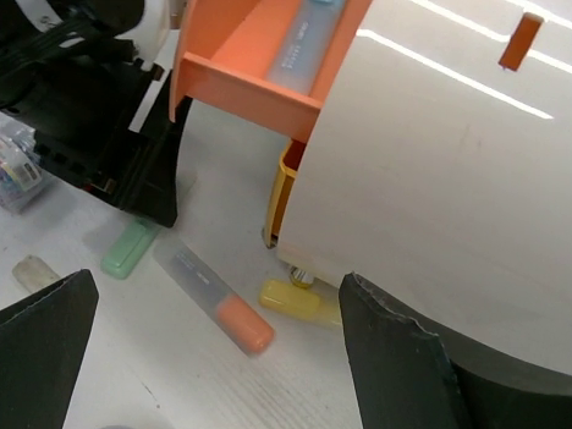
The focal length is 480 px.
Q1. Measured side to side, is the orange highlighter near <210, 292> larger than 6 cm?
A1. No

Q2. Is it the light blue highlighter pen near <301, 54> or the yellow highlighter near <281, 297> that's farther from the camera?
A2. The yellow highlighter

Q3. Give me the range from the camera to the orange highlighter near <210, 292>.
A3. About 38.2 cm

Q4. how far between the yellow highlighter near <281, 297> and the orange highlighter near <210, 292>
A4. About 5.7 cm

